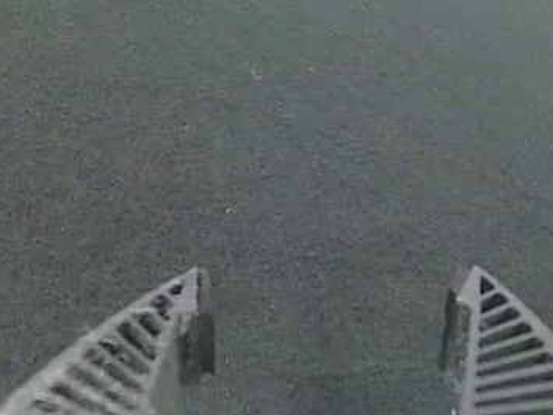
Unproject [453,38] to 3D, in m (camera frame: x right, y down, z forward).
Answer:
(0.079, -0.076, 0.315)

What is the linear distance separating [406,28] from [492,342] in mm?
230

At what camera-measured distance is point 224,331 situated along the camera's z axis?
21.3 cm

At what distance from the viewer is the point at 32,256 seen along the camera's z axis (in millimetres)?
221

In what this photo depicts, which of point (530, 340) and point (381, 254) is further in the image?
point (381, 254)

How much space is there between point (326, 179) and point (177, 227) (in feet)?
0.187

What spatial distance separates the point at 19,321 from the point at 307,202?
3.94 inches

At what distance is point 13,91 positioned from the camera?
10.36 inches

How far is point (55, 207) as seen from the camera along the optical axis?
0.765 feet

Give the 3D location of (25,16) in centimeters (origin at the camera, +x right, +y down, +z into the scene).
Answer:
(-10.4, -7.9, 29.0)

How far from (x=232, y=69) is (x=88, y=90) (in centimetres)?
5.8

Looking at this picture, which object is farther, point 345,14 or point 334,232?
point 345,14

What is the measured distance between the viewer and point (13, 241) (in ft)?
0.733

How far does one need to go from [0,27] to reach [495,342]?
24.6 centimetres

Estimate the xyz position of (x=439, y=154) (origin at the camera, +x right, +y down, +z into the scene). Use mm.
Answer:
(62, -20, 269)

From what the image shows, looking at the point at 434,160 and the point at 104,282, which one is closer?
the point at 104,282

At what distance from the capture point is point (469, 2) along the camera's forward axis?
33.5 cm

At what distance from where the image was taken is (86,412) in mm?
97

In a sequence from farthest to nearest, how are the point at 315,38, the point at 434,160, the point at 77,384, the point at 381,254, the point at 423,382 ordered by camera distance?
the point at 315,38, the point at 434,160, the point at 381,254, the point at 423,382, the point at 77,384

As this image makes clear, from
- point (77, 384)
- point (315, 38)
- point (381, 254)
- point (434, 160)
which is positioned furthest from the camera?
point (315, 38)

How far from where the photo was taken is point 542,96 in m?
0.297

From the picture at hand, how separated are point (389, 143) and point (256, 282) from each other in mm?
82

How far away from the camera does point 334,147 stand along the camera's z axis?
26.5 centimetres
